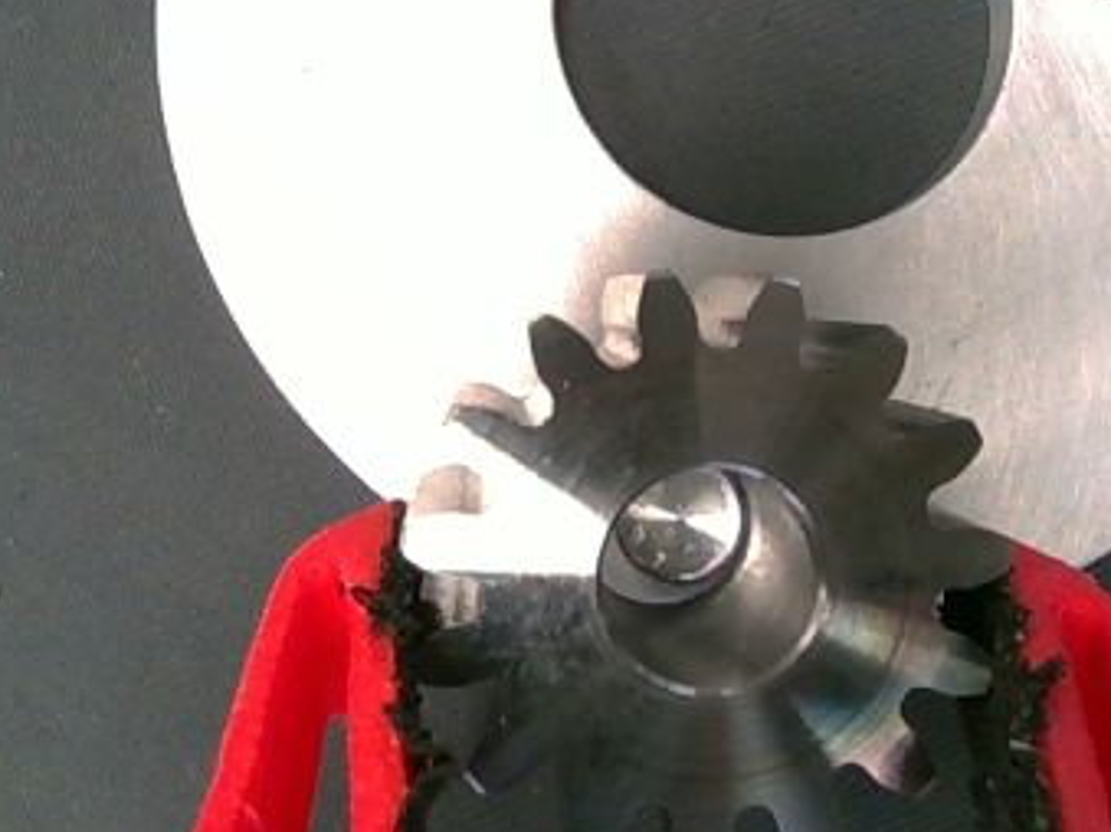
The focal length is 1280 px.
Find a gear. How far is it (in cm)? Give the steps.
Pixel: (693, 568)
Endpoints: (439, 612), (994, 539)
Span in pixels = √((994 - 439)² + (612 - 539)²) = 560 px
Real span ≈ 3.8 cm
Distance from the camera = focal length × real span / span in pixels = 1280 × 3.8 / 560 = 8.7 cm
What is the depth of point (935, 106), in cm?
14.4
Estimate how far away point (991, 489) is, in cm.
13.6
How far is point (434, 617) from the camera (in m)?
0.085
